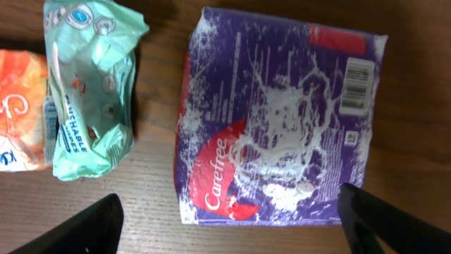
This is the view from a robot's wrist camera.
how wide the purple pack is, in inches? about 4.6 in
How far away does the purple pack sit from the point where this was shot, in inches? about 4.9 in
